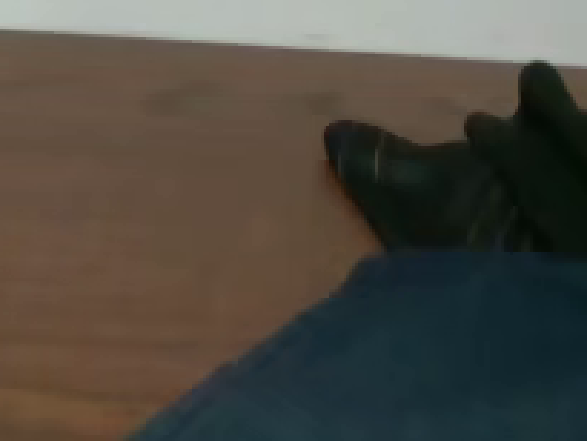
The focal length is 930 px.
Along the camera's viewing axis, the spot at pixel column 342, row 124 is 49.9 centimeters out.
Comparing the spot at pixel column 336, row 32 with the spot at pixel column 227, row 156, the object at greater depth is the spot at pixel column 336, row 32.
From the lens, the spot at pixel column 95, row 124 is about 49.9 centimeters away.
A straight line from the spot at pixel column 227, row 156 to the spot at pixel column 127, row 38 would be 15.1 centimeters long.
The z-distance from the camera to the spot at pixel column 127, row 38 is 59.2 centimeters.
The distance between the lens and the spot at pixel column 90, row 1 is 56.8 centimeters.
